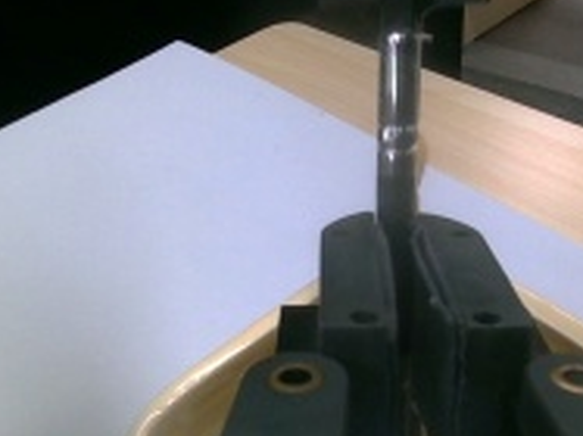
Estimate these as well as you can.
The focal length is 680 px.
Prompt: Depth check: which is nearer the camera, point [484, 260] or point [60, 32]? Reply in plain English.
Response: Looks like point [484, 260].

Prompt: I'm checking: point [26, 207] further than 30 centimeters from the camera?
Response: yes

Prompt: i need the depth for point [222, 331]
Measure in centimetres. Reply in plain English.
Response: Depth: 29.5 centimeters.

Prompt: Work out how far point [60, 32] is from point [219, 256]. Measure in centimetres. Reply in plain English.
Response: It comes to 56.1 centimeters.

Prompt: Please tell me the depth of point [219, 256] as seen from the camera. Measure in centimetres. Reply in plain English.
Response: I'd say 33.3 centimeters.

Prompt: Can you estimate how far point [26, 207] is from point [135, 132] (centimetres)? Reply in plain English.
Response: I'd say 8.5 centimeters.

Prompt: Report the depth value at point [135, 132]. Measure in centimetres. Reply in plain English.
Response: The depth is 45.0 centimeters.

